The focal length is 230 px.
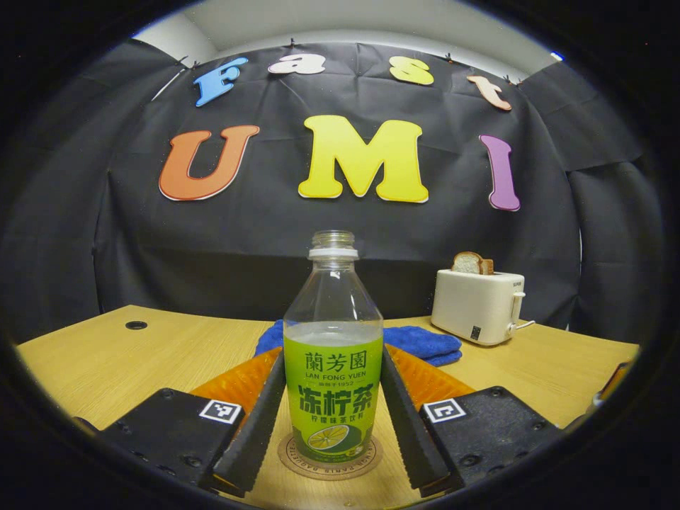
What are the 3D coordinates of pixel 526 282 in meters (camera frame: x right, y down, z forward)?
(0.594, 0.093, 0.534)

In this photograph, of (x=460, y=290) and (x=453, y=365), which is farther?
(x=460, y=290)

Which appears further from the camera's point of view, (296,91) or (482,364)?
(296,91)

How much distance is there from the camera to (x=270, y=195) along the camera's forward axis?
0.468 metres

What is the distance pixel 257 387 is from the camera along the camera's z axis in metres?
0.087

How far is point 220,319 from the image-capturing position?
44.3cm

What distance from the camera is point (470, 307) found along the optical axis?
1.224ft

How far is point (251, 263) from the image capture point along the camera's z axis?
17.99 inches

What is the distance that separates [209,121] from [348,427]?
2.451 ft

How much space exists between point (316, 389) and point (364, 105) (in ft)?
2.288

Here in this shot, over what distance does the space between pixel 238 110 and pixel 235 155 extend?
0.188 m

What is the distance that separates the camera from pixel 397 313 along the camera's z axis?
51.7cm

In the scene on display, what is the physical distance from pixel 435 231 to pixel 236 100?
0.704m

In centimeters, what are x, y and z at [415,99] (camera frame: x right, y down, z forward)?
(25.0, -57.6, 54.2)

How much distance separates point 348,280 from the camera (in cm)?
12.6

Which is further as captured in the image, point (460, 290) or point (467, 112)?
point (467, 112)

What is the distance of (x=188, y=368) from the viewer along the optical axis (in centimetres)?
21.7
